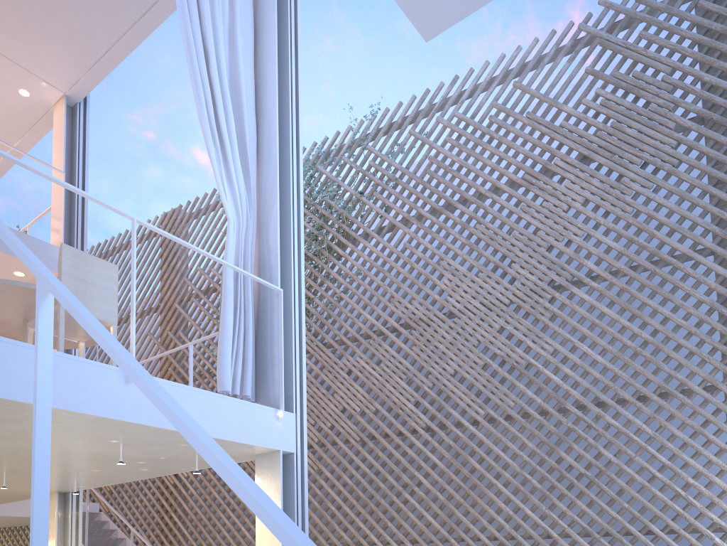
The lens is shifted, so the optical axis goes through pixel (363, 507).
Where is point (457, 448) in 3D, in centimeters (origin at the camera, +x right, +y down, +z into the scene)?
(62, -40, 387)

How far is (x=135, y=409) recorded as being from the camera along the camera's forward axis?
1.84 meters

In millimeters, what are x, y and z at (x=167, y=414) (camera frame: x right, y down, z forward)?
(-166, -79, 494)

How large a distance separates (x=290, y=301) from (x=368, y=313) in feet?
6.60

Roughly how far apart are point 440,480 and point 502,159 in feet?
7.16

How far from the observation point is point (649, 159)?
3.38m

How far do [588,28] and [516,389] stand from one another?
2364mm

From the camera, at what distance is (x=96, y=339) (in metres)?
0.57

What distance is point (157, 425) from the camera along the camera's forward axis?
1.90 metres

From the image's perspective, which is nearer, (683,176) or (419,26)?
(683,176)

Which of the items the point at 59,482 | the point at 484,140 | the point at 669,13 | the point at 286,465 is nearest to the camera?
the point at 286,465

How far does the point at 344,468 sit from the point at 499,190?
2158 millimetres

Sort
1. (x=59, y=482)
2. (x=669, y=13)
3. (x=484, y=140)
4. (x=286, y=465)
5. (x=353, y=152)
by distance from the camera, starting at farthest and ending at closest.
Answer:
(x=484, y=140)
(x=353, y=152)
(x=669, y=13)
(x=59, y=482)
(x=286, y=465)

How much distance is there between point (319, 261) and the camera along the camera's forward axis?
456 centimetres

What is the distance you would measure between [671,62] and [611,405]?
198 cm

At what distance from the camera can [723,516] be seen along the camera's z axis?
3.13 m

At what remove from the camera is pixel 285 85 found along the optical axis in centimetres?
256

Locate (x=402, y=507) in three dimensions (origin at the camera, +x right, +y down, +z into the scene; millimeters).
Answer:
(268, -7, 4053)

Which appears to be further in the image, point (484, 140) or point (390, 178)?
point (484, 140)

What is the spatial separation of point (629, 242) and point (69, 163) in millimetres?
3520

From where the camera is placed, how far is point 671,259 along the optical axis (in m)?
3.28

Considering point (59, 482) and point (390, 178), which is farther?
point (390, 178)

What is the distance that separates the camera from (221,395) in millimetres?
2120
